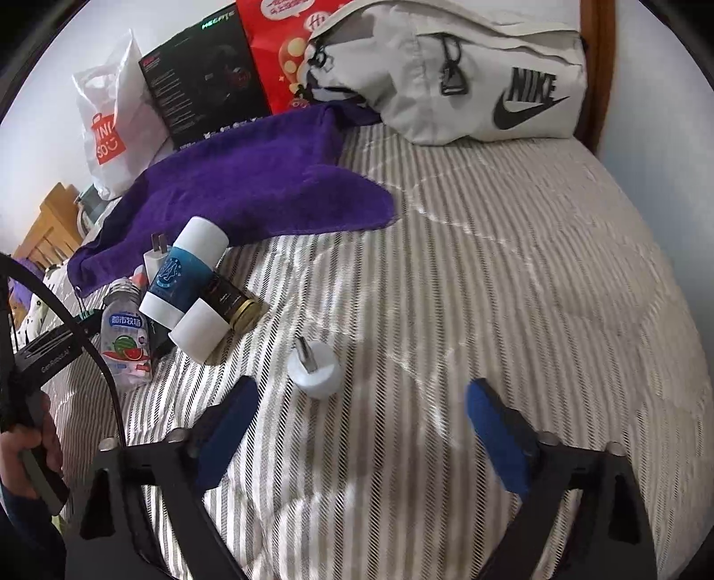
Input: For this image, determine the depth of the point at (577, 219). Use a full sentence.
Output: The point at (577, 219) is at a depth of 0.175 m.
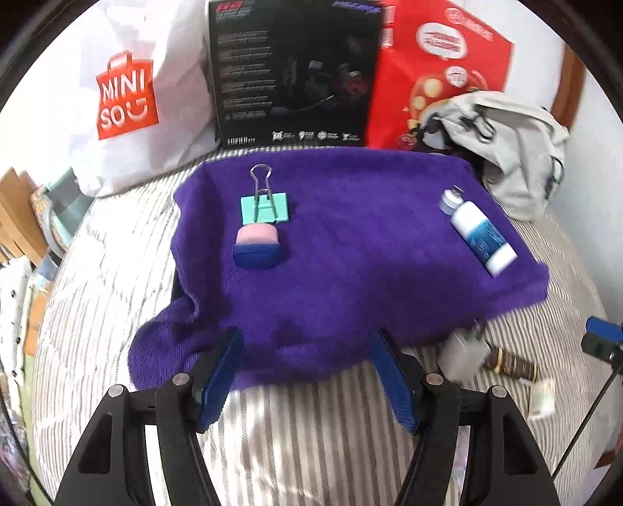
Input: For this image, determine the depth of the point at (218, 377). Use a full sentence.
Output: The point at (218, 377) is at a depth of 0.079 m.
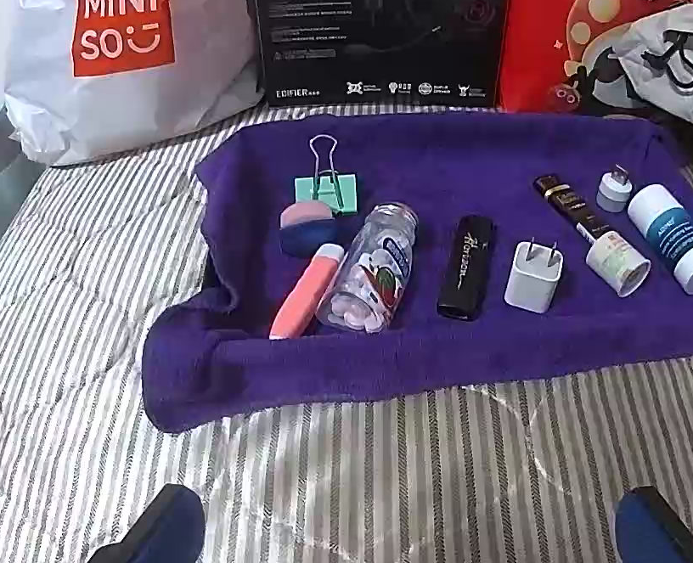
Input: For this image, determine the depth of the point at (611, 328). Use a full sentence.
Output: The point at (611, 328) is at a depth of 0.238 m.
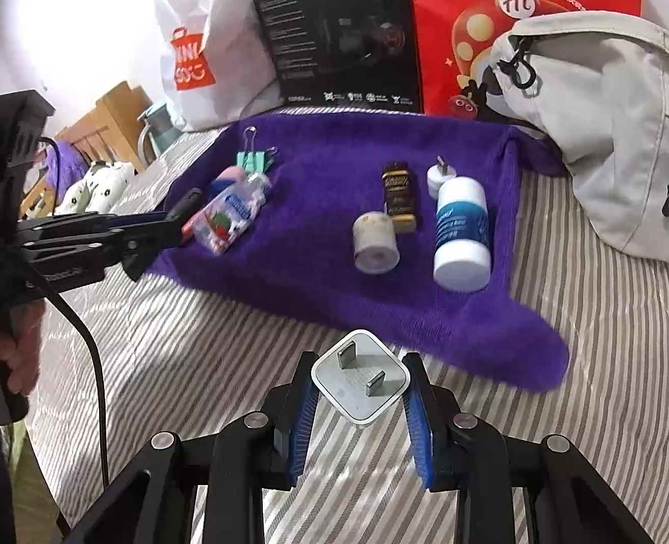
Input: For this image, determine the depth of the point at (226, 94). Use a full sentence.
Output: The point at (226, 94) is at a depth of 0.388 m.
